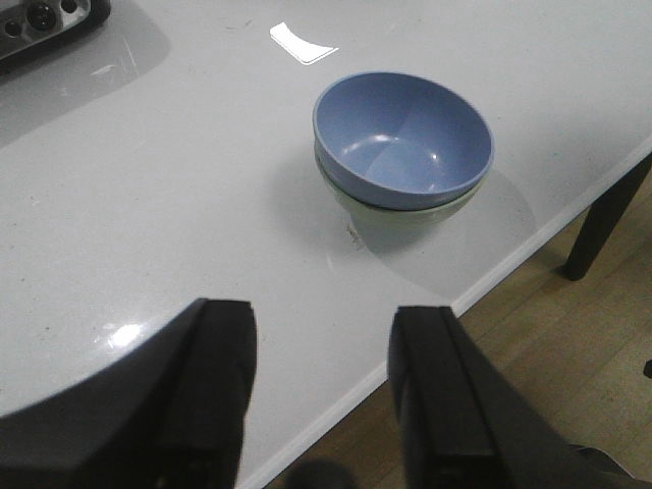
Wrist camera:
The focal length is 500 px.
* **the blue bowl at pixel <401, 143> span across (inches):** 5.0
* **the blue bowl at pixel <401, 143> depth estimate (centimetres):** 42.9
